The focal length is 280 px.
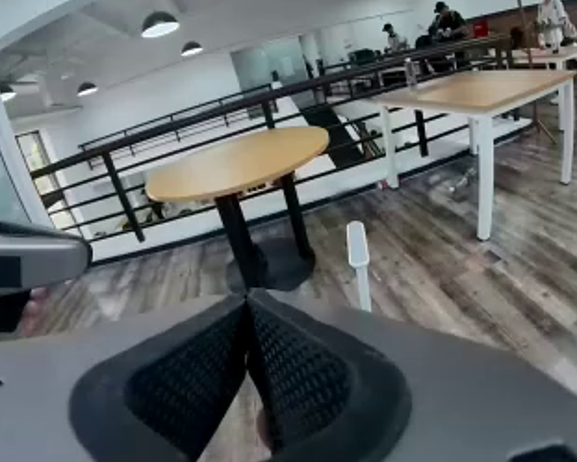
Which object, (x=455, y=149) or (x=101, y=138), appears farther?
(x=101, y=138)

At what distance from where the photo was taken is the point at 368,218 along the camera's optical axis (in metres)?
1.969

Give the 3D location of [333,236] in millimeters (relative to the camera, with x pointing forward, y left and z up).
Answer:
(1904, -295, -41)

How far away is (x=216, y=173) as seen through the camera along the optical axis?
3.928 ft

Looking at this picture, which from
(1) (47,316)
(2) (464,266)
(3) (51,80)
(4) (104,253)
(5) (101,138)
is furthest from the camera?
(5) (101,138)

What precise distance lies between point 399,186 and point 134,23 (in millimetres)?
6524

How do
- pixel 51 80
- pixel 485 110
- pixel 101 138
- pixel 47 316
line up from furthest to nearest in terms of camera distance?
pixel 101 138 → pixel 51 80 → pixel 47 316 → pixel 485 110

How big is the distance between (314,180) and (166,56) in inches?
240.31

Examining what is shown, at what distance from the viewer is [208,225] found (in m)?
2.315

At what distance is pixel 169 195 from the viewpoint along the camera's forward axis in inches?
41.77

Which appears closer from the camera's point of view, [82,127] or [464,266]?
[464,266]

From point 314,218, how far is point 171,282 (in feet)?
3.688

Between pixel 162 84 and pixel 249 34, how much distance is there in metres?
2.693

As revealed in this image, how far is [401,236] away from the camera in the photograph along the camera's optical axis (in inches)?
67.49

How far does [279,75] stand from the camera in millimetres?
7145

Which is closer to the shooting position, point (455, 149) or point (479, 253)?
point (479, 253)

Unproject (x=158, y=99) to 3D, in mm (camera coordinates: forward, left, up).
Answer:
(6276, 3420, 3357)

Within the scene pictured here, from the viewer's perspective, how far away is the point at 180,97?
6380 mm

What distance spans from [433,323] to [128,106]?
25.765 feet

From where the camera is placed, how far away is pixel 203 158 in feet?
4.925

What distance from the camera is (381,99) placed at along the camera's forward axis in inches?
71.54

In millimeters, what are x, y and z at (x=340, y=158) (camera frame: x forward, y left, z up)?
(2807, -543, 722)

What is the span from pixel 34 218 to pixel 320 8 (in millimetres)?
7686
